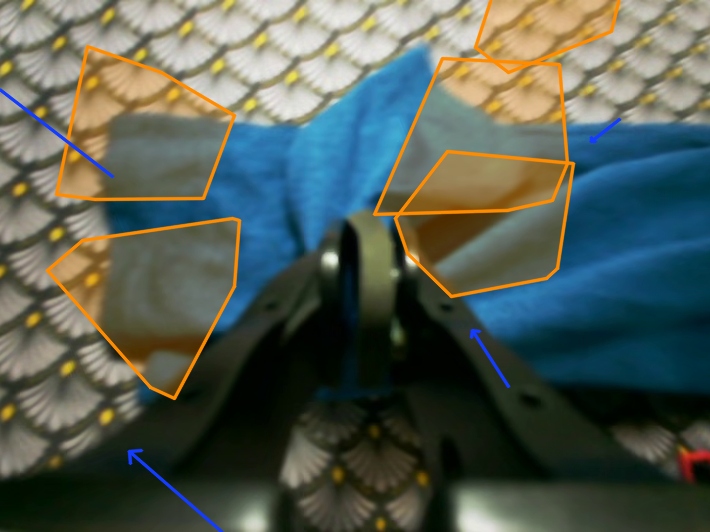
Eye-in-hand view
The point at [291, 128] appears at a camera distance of 20.9cm.
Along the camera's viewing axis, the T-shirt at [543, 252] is 19.9cm out.
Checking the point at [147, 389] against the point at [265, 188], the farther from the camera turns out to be the point at [265, 188].
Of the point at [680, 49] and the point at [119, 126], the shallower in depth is the point at [119, 126].
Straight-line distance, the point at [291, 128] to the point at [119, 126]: 8.3cm.
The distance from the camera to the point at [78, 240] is 19.1cm.
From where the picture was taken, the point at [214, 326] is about 17.2cm away.
